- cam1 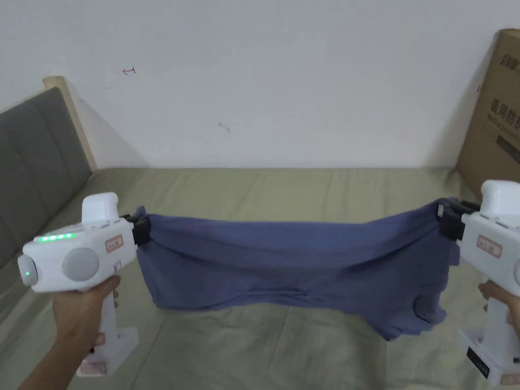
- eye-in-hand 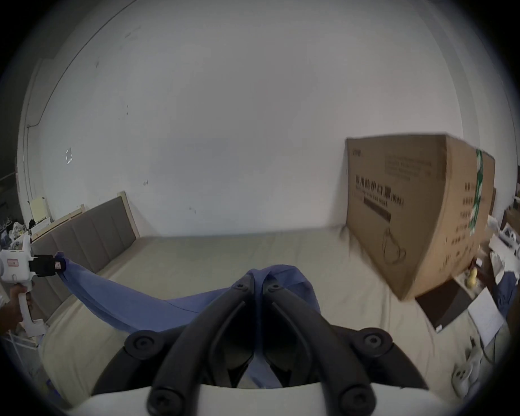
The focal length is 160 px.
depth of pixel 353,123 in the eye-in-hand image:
69.1 cm.
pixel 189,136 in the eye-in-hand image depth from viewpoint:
78.7 cm.
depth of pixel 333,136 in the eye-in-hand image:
73.3 cm.
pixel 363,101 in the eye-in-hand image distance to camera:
63.4 cm.
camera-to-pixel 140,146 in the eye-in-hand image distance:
81.6 cm.
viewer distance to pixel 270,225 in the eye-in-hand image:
92.3 cm.
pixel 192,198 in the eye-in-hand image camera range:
90.7 cm.
